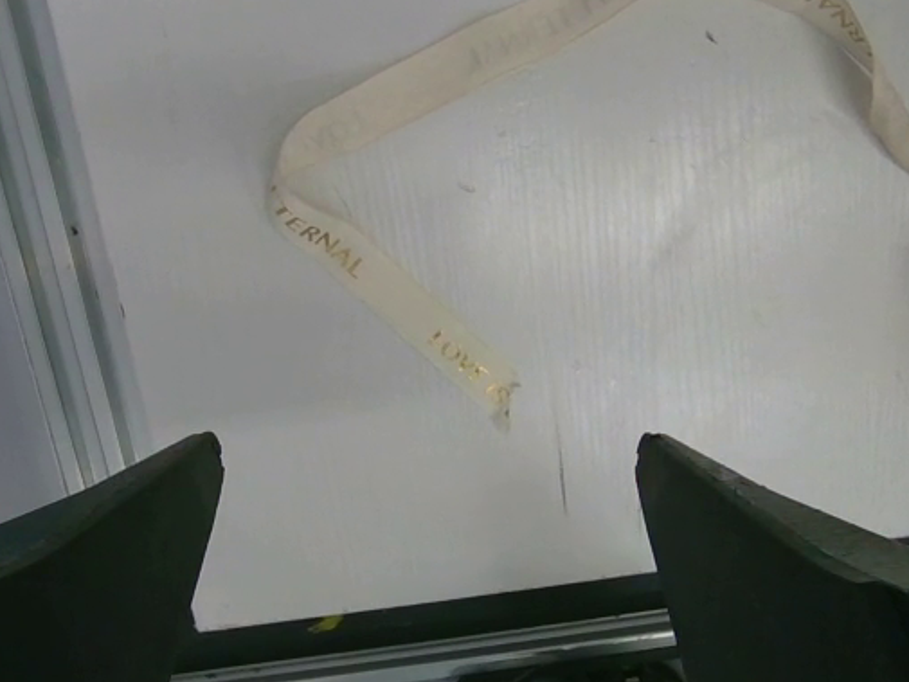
- Where along the depth axis is the cream ribbon at <531, 29>, counting from the camera, in centimetres?
- The cream ribbon at <531, 29> sits about 32.2cm away.
- Looking at the image, is the cream ribbon at <531, 29> situated on the gripper's left or right?
- Easy: right.
